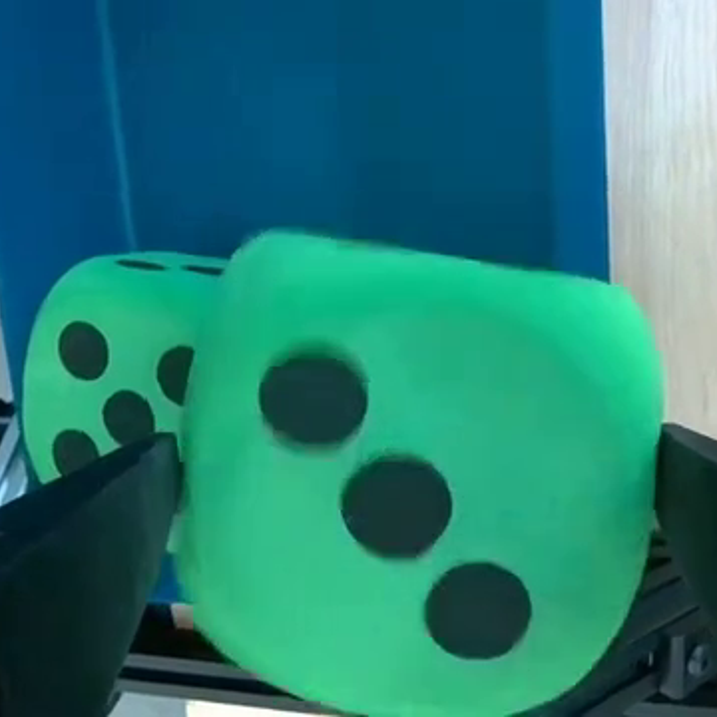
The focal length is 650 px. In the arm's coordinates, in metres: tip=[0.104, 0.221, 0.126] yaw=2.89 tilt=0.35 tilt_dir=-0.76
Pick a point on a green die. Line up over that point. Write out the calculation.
Green die: pixel (431, 500)
Where the gripper would land: (427, 465)
Error right in the image ≈ 0.003 m
Error up in the image ≈ -0.001 m
Image right, in the arm's axes = (cos(yaw), sin(yaw)) = (cos(2.89), sin(2.89)) = (-0.969, 0.249)
Image up, in the arm's axes = (-sin(yaw), cos(yaw)) = (-0.249, -0.969)
Move = error right × image right + error up × image up = 0.003 × (-0.969, 0.249) + (-0.001) × (-0.249, -0.969) = (-0.003, 0.002) m
Target = tip + move = (0.104, 0.221) + (-0.003, 0.002) = (0.101, 0.223) m
Distance to move = √((-0.003)² + 0.002²) = 0.004 m
Lined up already (within 0.02 m)? 0.004 < 0.02, so yes
